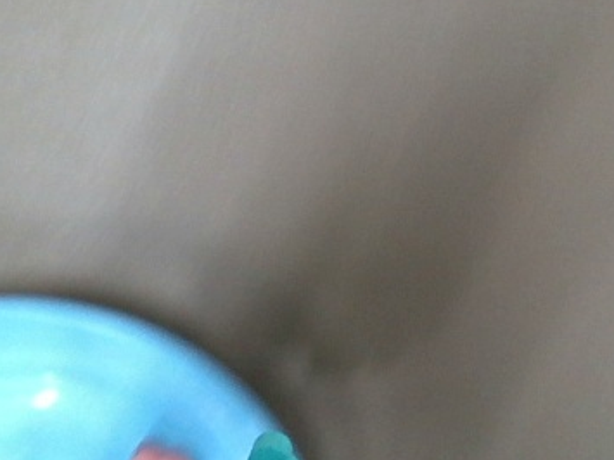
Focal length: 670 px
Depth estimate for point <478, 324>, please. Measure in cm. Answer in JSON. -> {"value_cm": 24.1}
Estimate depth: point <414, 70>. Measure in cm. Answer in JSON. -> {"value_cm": 22.7}
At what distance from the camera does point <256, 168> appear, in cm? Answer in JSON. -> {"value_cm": 22.7}
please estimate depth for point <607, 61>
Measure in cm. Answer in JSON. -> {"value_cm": 23.2}
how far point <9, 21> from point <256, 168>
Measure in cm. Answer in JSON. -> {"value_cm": 8.9}
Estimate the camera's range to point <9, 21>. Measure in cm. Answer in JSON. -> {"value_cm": 21.4}
